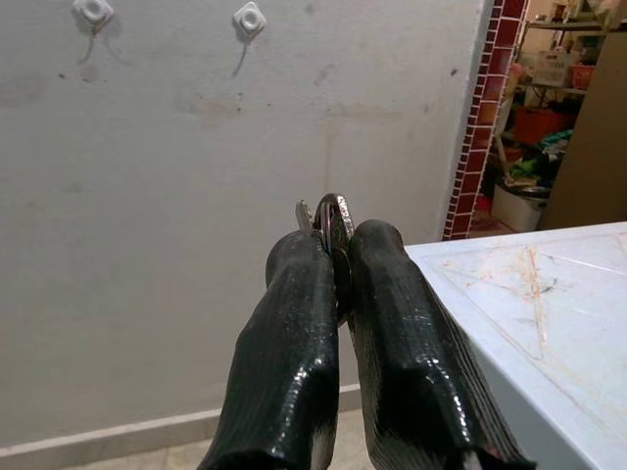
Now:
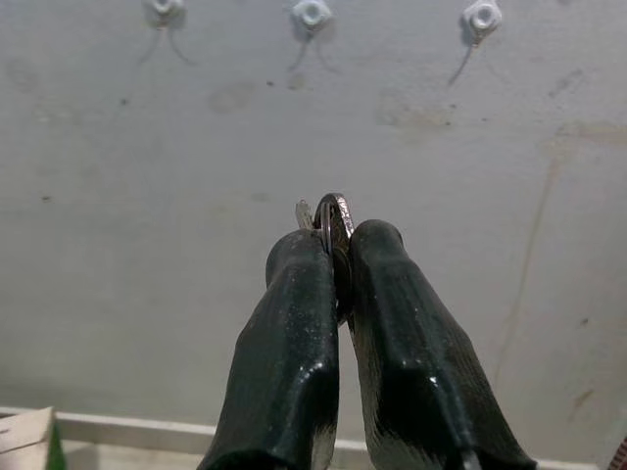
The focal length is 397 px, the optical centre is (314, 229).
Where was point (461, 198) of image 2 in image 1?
[262, 171]
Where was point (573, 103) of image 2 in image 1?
[333, 89]
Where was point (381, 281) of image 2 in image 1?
on the gripper
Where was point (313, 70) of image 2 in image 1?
[106, 63]
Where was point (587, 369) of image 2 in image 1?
hidden
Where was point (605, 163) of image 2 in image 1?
[365, 135]
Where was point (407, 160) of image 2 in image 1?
[209, 142]
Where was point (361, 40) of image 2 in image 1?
[148, 36]
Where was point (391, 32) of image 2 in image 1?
[174, 30]
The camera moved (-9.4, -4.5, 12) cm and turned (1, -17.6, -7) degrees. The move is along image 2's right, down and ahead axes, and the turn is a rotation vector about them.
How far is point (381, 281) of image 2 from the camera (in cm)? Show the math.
In image 1: it moves with the camera, so can't triangulate
Depth ~ 7.0 cm
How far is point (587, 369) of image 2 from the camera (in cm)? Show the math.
In image 1: hidden, so can't triangulate
Depth ~ 80.2 cm
